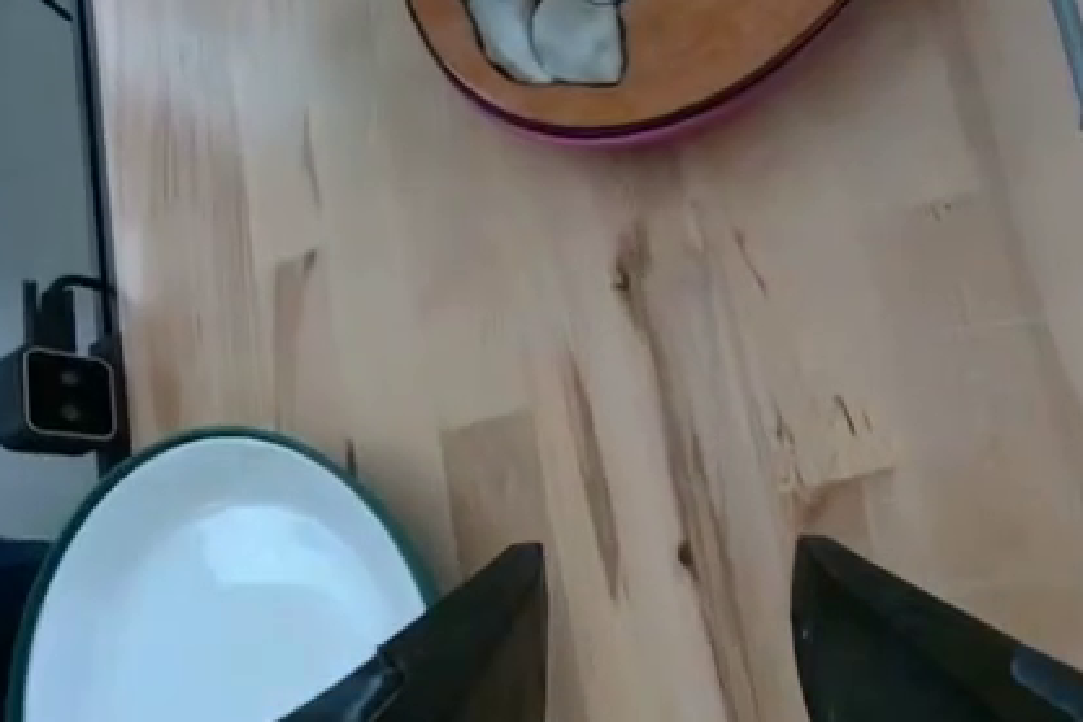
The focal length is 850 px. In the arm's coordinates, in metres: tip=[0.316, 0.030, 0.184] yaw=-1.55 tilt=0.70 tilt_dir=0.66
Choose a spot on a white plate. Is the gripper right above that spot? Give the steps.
White plate: at (227, 585)
Where the gripper would land: (885, 592)
Gap right in the picture ≈ -0.280 m
Gap up in the picture ≈ 0.003 m
Picture right, in the arm's axes = (cos(yaw), sin(yaw)) = (cos(-1.55), sin(-1.55)) = (0.021, -1.000)
Picture up, in the arm's axes = (-sin(yaw), cos(yaw)) = (1.000, 0.021)
Move = gap right · picture right + gap up · picture up = -0.280 · (0.021, -1.000) + 0.003 · (1.000, 0.021) = (-0.003, 0.280) m
Goal = tip + move = (0.316, 0.030) + (-0.003, 0.280) = (0.313, 0.310) m
Length of the move = √((-0.003)² + 0.280²) = 0.280 m
Lined up (within 0.02 m)? 0.280 ≥ 0.02, so no
